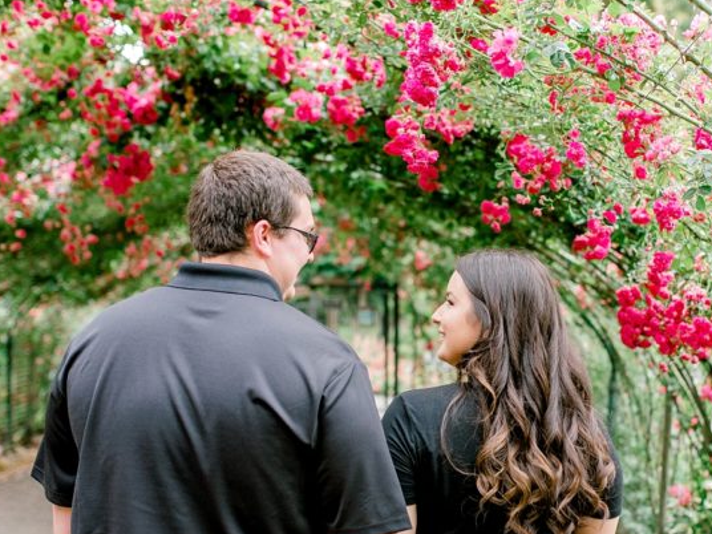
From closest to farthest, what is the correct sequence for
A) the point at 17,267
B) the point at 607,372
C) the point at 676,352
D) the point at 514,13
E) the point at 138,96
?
1. the point at 514,13
2. the point at 676,352
3. the point at 138,96
4. the point at 607,372
5. the point at 17,267

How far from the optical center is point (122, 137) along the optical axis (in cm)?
492

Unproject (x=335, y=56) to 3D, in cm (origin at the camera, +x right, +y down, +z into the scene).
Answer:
(-7, -78, 359)

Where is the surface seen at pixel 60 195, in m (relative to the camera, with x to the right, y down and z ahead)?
(-2.04, -0.48, 6.90)

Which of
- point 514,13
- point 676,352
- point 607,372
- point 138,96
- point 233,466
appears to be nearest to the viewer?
point 233,466

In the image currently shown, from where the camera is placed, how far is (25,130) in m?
5.78

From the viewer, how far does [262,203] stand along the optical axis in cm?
160

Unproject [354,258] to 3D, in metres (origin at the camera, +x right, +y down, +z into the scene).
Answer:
(-0.01, -0.08, 9.51)

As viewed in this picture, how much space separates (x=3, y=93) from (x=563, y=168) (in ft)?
12.1

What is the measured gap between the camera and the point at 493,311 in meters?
1.64

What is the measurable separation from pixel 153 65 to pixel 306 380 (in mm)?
3098

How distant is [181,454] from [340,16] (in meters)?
1.89

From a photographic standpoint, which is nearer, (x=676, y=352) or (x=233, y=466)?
(x=233, y=466)

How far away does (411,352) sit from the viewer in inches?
433

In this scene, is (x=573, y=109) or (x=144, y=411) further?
(x=573, y=109)

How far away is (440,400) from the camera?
5.30ft

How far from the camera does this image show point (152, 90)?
4.34 m

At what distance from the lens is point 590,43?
229 centimetres

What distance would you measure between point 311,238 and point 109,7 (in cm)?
252

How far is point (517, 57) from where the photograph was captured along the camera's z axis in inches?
90.3

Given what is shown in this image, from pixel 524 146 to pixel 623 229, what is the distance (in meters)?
0.60

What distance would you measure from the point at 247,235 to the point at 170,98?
306 cm

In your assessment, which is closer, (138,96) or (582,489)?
(582,489)
